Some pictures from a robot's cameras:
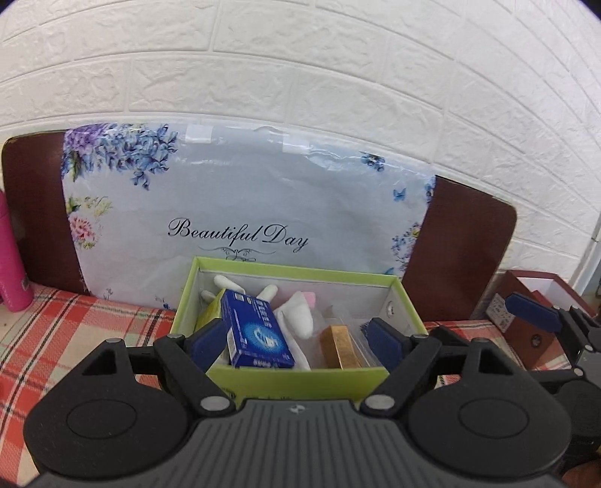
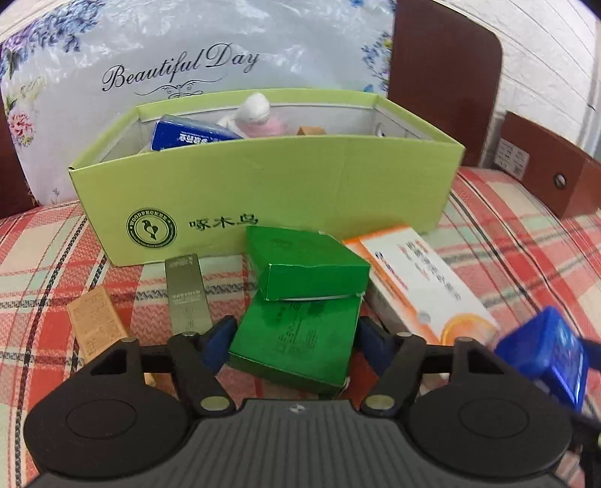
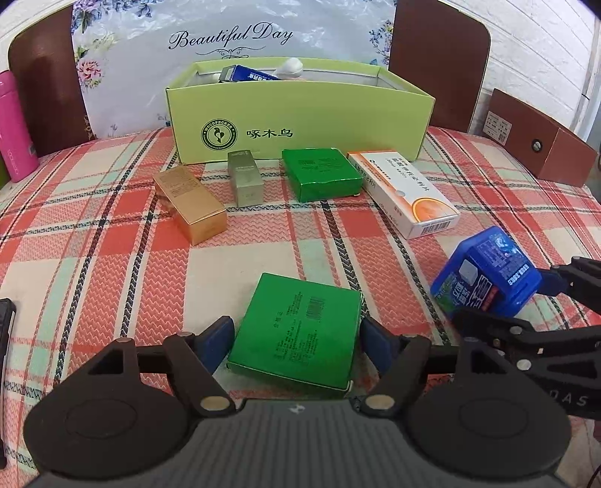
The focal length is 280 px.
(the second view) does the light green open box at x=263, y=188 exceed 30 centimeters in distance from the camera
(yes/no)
No
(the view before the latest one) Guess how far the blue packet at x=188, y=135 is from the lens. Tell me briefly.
13.9 centimeters from the camera.
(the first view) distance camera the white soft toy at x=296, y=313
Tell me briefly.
The camera is 28.6 centimeters from the white soft toy at x=296, y=313.
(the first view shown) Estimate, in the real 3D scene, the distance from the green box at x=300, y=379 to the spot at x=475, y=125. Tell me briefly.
That's roughly 39.1 centimeters.
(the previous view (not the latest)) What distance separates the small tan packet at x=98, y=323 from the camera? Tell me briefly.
Estimated at 12.6 centimeters.
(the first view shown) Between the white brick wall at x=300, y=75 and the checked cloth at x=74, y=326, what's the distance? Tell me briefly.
Approximately 43.6 centimeters.
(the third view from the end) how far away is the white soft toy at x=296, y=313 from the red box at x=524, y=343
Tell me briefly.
Around 43.9 centimeters.
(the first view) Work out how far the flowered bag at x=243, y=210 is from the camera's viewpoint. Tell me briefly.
31.5 centimeters or so.
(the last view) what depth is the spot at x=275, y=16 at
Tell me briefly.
Estimated at 27.5 centimeters.
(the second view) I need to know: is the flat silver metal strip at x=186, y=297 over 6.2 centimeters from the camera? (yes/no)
Yes
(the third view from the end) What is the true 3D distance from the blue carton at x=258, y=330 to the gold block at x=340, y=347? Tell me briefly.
approx 9.3 centimeters
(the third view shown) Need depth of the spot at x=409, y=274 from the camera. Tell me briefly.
Maybe 19.4 centimeters.
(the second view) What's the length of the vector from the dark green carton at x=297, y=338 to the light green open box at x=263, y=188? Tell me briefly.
That's roughly 9.1 centimeters.
